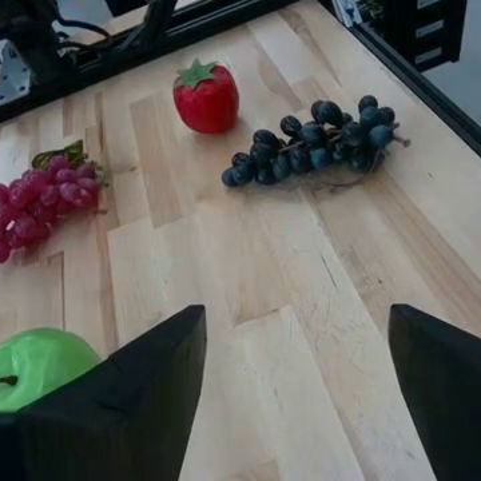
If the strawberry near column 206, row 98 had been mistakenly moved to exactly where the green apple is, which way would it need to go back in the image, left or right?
right
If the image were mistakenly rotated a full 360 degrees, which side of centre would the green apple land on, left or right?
left
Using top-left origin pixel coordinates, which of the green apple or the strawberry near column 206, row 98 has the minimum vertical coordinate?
the strawberry
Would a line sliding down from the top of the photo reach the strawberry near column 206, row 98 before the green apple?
yes
